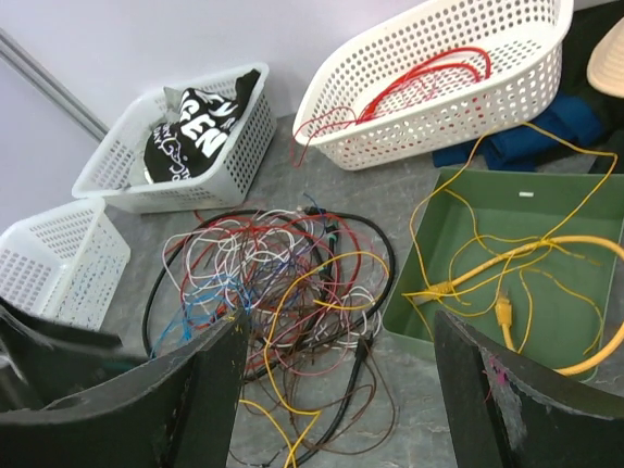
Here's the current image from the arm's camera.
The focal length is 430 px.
**Question:** If the wrist turned the camera away from the green tray at (515, 205), would it be turning left or right?
**Answer:** Left

**Question:** Sorting detections by x ascending, would the green tray at (515, 205) come after or before an object sitting exactly at the image centre?
**Answer:** After

